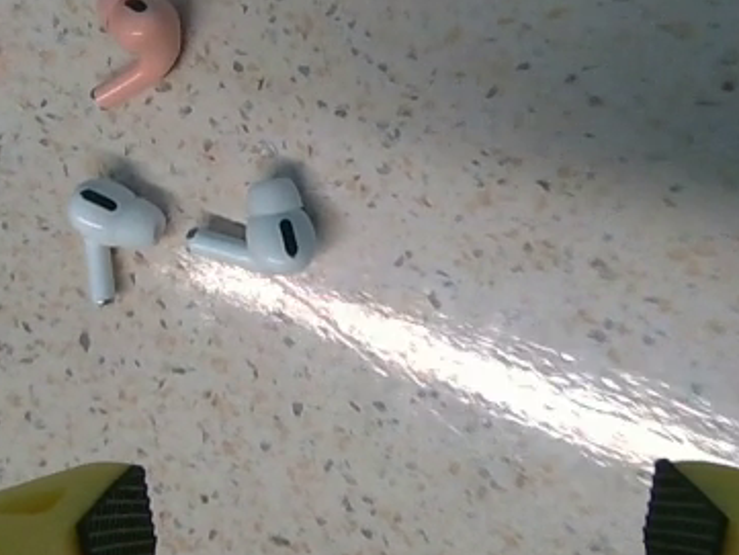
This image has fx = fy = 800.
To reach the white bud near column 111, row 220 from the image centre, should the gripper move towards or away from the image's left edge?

towards

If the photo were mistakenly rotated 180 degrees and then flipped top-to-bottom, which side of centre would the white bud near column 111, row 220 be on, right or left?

right

